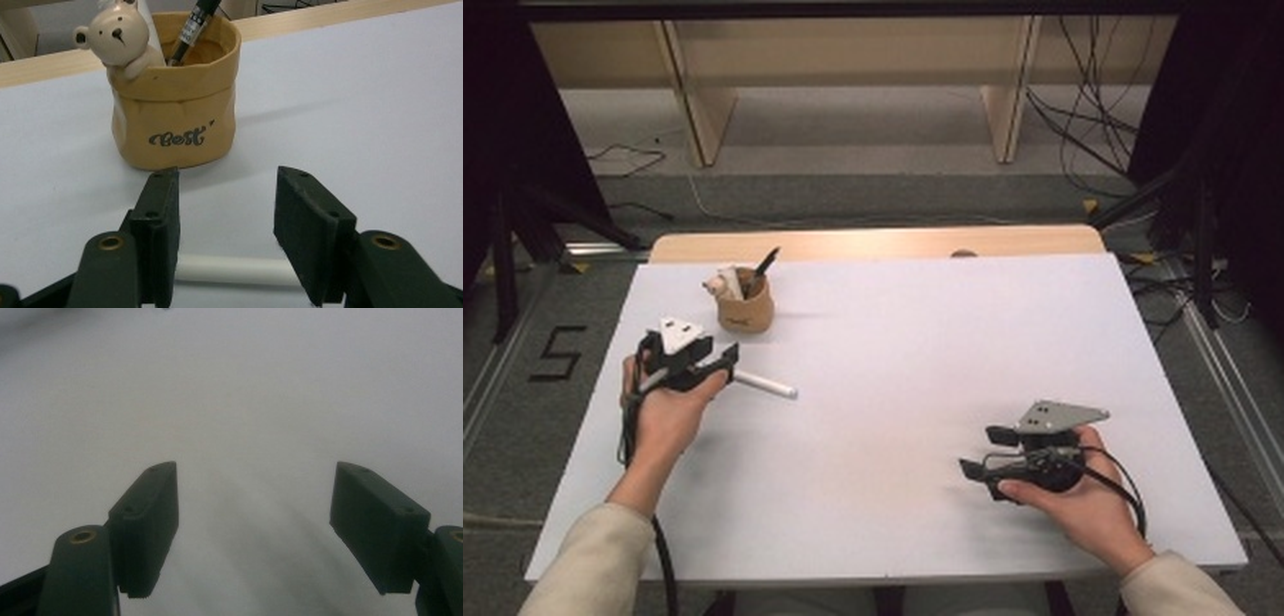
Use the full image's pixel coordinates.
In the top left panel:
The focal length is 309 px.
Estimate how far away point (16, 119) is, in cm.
24.8
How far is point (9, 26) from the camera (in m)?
1.380
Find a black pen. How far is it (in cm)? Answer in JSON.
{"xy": [196, 28], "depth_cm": 18.2}
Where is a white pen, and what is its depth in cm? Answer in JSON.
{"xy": [232, 271], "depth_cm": 15.0}
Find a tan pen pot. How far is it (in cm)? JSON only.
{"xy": [173, 107], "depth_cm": 16.4}
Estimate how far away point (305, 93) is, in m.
0.263
